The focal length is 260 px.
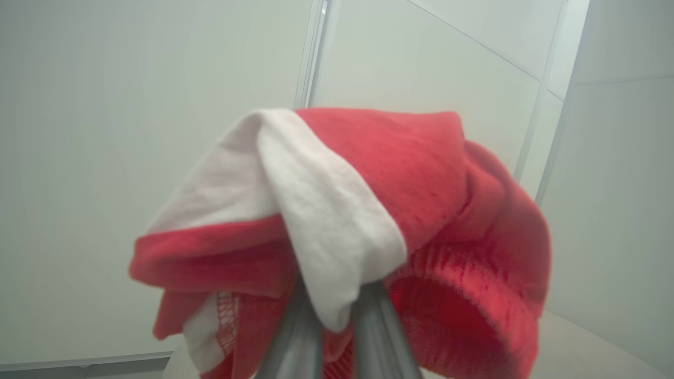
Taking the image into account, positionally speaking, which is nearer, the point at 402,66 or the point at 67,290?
the point at 67,290

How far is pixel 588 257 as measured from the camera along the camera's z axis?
0.719 m

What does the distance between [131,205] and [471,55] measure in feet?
3.883

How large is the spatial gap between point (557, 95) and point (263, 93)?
1.094 metres

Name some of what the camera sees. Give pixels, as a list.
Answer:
- red jersey (422,173)

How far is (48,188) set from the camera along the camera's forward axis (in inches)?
20.83

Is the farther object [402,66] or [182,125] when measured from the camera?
[402,66]

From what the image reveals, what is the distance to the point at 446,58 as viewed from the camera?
92.0cm

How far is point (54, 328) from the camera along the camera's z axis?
0.585m

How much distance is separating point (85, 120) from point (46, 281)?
14.82 inches

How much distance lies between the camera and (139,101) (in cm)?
57.0

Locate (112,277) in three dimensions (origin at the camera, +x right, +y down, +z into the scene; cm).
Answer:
(-54.1, 21.6, 62.1)

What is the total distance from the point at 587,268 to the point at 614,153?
331 millimetres

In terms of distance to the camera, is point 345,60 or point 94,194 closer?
point 94,194

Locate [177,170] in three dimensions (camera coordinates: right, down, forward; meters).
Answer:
(-0.384, -0.043, 0.636)

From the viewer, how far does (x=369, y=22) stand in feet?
2.496

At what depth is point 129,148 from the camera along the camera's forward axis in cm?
58.1

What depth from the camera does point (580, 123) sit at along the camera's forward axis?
75.9 centimetres
